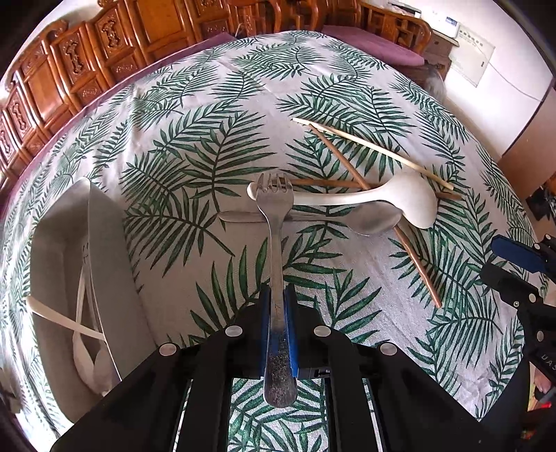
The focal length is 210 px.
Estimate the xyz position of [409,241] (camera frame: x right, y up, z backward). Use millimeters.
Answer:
(110, -4, -154)

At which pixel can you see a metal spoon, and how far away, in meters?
(372, 223), 0.154 meters

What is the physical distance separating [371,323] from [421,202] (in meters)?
0.100

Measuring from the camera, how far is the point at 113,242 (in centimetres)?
14.0

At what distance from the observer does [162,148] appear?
20.5cm

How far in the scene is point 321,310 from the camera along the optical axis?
0.455ft

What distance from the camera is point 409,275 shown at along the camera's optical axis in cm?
14.4

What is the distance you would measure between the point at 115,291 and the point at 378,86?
0.407 meters

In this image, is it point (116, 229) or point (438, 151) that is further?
point (438, 151)

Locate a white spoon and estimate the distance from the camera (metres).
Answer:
[400,202], 0.146 metres

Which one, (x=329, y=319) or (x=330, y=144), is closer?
(x=329, y=319)

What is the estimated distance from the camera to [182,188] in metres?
0.181

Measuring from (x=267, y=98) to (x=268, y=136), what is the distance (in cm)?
7.7

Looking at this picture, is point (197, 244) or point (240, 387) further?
point (197, 244)

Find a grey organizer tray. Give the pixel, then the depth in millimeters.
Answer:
(104, 236), 128 millimeters

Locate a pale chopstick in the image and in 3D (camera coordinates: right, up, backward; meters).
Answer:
(375, 146), at (0.100, 0.093, -0.189)

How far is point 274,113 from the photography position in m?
0.215

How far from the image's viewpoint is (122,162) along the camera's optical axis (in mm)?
204

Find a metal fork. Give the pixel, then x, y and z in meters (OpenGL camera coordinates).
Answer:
[275,223], at (-0.002, 0.009, -0.144)

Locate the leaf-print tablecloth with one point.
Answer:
(195,104)

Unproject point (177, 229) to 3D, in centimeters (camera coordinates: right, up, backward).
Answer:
(-8.4, 0.6, -16.5)

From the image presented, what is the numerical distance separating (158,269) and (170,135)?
6.47 inches

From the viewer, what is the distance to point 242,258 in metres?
0.154
